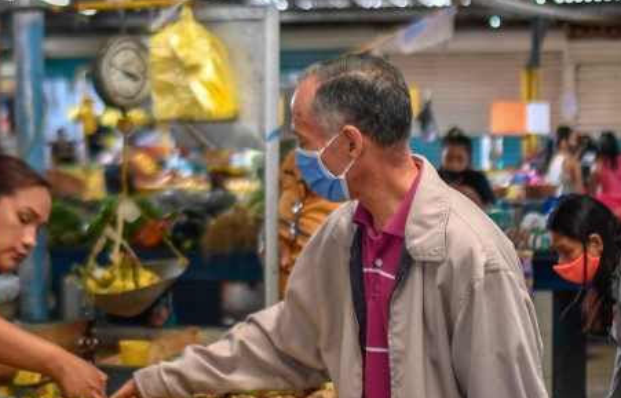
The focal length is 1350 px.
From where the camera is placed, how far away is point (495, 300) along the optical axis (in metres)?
2.71

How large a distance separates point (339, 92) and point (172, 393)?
1.00 meters

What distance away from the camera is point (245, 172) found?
639 inches

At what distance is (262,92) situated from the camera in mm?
4982

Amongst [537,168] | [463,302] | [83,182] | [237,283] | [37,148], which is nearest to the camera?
[463,302]

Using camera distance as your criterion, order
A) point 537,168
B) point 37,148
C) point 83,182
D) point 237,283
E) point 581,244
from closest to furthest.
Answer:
point 581,244, point 37,148, point 237,283, point 83,182, point 537,168

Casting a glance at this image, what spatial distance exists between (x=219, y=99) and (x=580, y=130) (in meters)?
18.8

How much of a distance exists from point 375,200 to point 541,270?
16.4 ft

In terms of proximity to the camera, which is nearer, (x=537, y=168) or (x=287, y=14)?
(x=537, y=168)

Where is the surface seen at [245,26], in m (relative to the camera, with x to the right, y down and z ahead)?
(-0.24, -0.63, 5.01)

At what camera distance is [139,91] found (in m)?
5.31

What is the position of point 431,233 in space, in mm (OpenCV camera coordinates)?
(247, 70, 2749)

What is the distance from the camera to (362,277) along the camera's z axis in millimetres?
2951

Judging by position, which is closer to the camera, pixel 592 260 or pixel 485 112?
pixel 592 260

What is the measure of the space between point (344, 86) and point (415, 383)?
634 millimetres

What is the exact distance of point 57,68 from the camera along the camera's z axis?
84.3 ft

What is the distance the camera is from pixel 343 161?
2861mm

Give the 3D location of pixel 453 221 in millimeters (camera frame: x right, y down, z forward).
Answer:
(295, 45, 2777)

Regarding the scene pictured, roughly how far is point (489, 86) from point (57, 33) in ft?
26.1

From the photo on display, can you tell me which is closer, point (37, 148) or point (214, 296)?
point (37, 148)

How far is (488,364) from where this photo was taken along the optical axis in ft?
8.83

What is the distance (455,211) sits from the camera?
9.23ft

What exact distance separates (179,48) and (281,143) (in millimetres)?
2203
